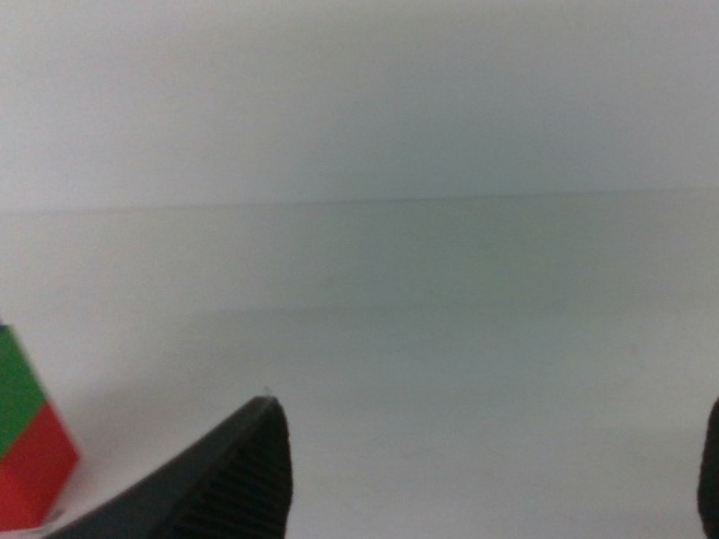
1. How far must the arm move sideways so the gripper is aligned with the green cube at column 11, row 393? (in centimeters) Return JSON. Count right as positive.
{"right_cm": -23.1}
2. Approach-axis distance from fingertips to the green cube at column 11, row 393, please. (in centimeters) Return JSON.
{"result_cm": 19.6}
